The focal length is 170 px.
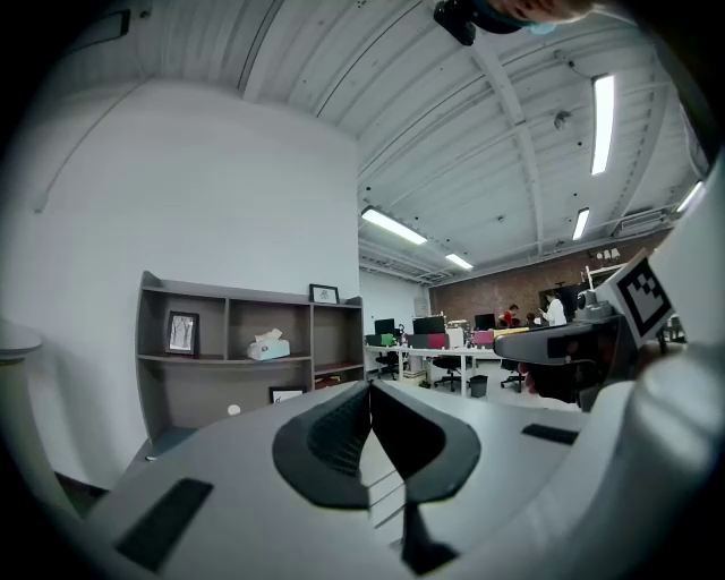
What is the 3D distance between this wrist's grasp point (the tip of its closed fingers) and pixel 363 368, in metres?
0.714

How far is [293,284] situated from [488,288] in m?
5.220

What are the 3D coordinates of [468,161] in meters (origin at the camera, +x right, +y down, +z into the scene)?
(1.157, -1.470, 1.461)

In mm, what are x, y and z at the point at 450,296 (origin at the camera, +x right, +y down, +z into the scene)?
(2746, 135, 5173)

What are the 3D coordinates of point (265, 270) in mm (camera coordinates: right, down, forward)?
(-438, -97, 684)

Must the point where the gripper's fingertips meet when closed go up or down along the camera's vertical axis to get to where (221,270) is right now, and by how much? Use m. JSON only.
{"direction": "up", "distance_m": 0.142}

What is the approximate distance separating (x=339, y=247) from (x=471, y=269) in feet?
16.294

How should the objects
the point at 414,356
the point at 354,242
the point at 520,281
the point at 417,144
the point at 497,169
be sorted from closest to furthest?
the point at 354,242
the point at 417,144
the point at 497,169
the point at 414,356
the point at 520,281

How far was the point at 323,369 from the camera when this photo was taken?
65.3 cm

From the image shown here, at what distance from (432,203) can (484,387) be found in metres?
2.848

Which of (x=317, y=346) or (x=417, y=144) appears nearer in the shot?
(x=317, y=346)

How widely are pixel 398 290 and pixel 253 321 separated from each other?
480.0 cm

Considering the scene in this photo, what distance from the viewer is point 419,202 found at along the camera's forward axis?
2231 millimetres

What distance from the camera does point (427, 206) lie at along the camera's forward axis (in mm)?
2310

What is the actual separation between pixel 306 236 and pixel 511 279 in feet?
17.068

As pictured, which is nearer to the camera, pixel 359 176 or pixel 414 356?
pixel 359 176

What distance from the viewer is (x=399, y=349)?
10.014ft

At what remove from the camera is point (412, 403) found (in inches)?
2.85

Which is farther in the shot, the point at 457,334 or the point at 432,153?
the point at 457,334

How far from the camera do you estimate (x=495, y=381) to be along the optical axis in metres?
2.448

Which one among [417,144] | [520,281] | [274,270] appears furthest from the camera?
[520,281]

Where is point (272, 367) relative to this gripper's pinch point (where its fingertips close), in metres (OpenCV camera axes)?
(-0.392, 0.260, 0.512)

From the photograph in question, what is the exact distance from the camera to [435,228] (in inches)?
113.22

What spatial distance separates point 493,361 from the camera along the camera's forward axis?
143.85 inches

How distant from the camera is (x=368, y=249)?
3398 millimetres

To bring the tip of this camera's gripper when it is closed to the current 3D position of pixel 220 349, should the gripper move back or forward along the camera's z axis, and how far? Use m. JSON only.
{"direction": "forward", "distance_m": 0.408}

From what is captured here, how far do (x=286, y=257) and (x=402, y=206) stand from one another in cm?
213.7
